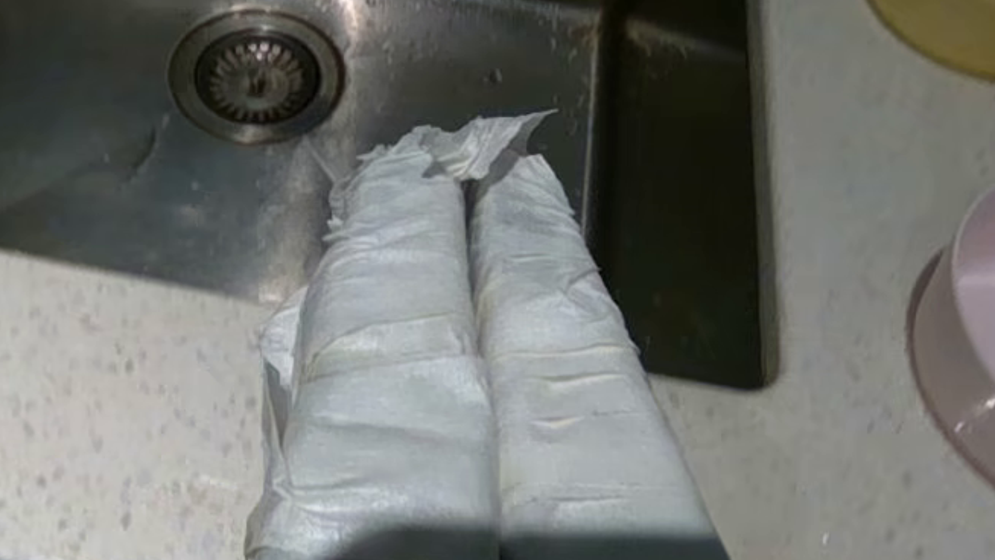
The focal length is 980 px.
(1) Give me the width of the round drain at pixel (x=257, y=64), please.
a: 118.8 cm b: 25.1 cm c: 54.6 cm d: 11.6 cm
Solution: d
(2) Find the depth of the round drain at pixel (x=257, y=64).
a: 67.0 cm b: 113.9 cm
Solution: a
